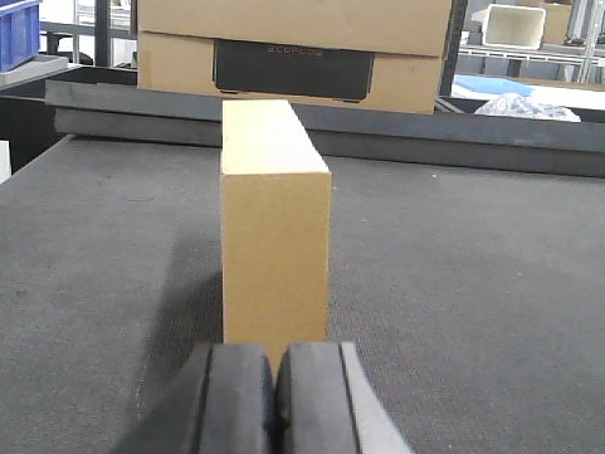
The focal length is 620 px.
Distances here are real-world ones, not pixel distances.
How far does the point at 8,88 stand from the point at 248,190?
1334 mm

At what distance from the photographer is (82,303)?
1.550 feet

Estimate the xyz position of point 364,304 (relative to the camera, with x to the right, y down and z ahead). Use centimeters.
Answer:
(5.1, 6.4, 52.1)

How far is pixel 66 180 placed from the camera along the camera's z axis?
0.754 metres

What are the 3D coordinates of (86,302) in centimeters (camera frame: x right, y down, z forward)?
(-16.7, 5.9, 47.5)

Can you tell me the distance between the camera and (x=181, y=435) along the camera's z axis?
0.086 m

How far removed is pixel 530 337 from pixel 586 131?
60.5 cm

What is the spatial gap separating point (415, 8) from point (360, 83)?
0.137 metres

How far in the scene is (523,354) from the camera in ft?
1.566

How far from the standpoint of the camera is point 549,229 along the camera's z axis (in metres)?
0.760

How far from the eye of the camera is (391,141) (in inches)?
38.76

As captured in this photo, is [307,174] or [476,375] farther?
[476,375]

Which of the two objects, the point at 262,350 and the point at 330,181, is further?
the point at 330,181

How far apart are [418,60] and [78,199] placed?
57.0 cm

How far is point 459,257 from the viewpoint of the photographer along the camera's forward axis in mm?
649

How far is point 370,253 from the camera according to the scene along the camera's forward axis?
62.9cm

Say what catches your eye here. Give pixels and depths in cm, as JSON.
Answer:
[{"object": "package", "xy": [274, 223], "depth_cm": 31.5}]

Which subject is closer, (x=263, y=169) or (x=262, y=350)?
(x=262, y=350)
